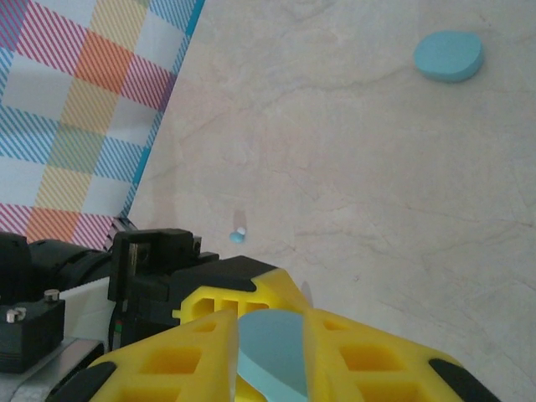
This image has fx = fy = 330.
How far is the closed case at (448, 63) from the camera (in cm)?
29.8
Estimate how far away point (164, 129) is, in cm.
66.8
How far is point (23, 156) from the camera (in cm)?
59.1
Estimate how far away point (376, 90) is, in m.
0.374
